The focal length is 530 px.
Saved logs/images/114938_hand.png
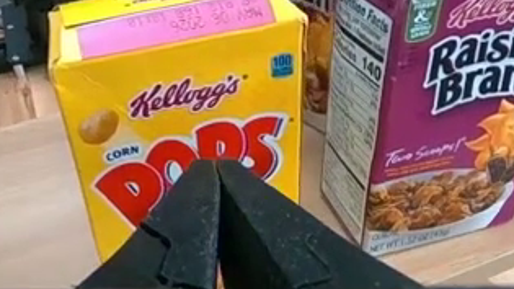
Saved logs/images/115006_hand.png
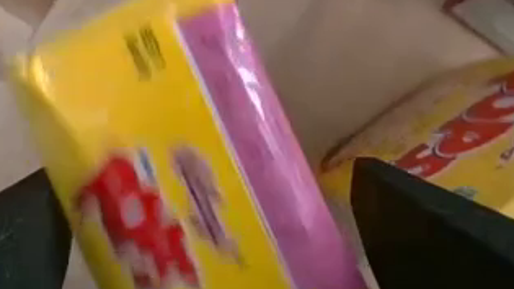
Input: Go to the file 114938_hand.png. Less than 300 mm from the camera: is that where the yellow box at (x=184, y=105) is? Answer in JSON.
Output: {"estimate": true}
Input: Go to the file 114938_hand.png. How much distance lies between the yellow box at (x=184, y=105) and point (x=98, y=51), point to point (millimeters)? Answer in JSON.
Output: {"estimate_mm": 31}
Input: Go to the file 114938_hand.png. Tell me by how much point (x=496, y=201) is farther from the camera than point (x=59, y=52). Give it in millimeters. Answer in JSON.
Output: {"estimate_mm": 106}
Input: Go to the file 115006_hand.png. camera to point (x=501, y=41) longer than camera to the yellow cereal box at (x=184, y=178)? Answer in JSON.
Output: {"estimate": true}
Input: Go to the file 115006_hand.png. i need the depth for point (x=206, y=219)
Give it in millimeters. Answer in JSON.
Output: {"estimate_mm": 84}
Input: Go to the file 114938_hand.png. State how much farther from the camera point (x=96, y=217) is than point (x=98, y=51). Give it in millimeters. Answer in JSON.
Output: {"estimate_mm": 31}
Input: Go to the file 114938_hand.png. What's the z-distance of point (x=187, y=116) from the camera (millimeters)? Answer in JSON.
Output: {"estimate_mm": 158}
